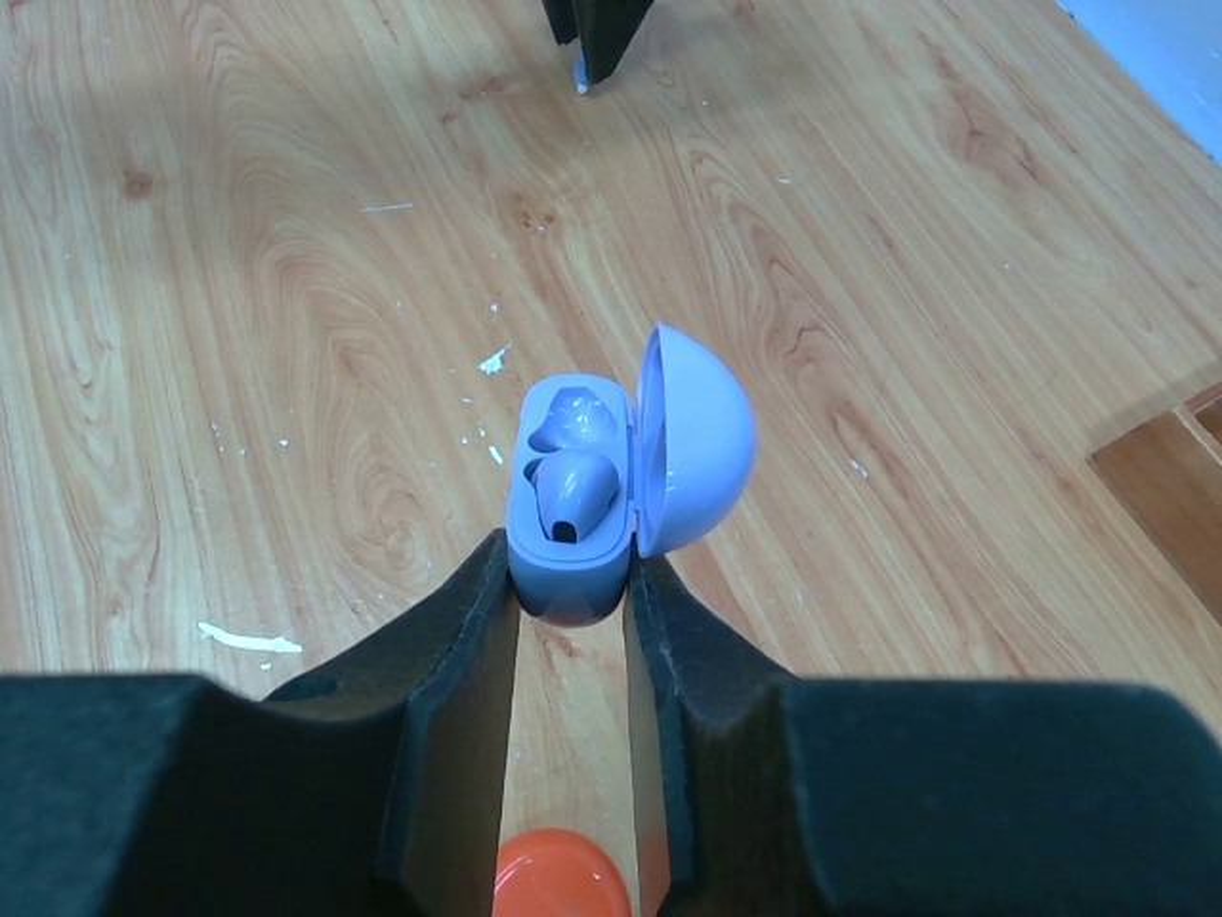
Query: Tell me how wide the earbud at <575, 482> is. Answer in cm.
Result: 1.2 cm.
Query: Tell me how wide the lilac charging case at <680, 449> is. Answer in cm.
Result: 4.5 cm.
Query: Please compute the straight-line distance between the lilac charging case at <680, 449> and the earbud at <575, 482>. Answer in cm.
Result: 1.9 cm.
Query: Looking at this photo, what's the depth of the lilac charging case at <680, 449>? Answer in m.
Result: 0.111 m.
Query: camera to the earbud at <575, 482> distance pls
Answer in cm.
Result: 12.0 cm.
